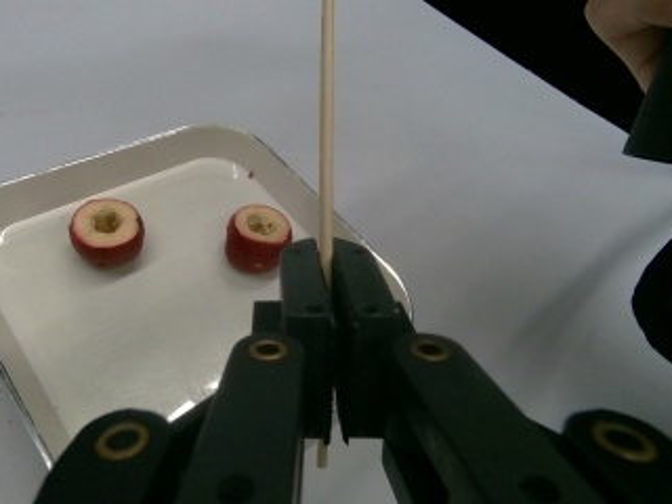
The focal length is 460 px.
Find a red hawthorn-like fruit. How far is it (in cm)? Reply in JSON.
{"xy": [106, 229], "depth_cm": 19.3}
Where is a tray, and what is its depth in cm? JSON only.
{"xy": [112, 341], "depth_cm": 17.4}
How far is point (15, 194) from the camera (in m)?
0.191
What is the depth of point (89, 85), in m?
0.268
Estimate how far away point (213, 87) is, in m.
0.295
